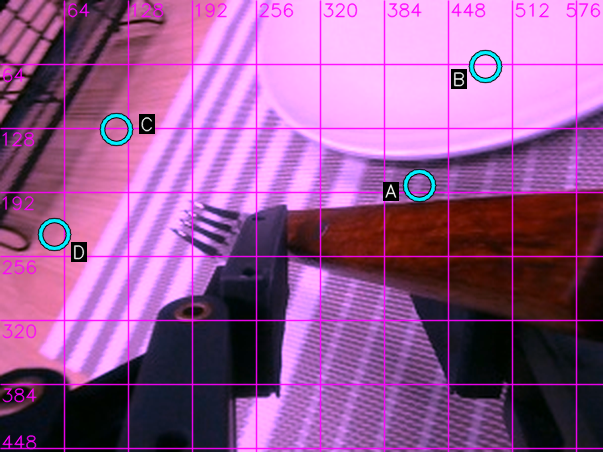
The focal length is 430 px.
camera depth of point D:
279 mm
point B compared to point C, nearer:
point B
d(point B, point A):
57 mm
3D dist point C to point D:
82 mm
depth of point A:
166 mm
